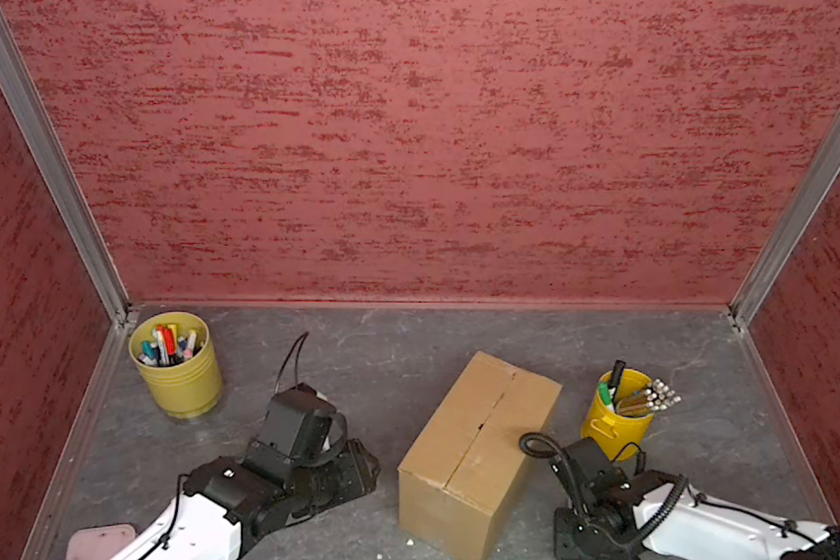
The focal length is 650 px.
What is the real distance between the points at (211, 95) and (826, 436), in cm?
107.9
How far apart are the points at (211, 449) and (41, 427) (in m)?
0.26
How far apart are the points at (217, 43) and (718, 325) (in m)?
0.96
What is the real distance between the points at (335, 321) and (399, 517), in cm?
43.1
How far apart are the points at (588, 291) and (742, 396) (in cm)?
32.7
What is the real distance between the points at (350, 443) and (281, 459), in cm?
12.7
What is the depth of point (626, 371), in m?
0.99
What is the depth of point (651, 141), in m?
1.00
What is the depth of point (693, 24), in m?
0.86
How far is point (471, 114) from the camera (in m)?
0.95
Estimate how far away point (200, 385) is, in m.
0.98
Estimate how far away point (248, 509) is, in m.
0.56
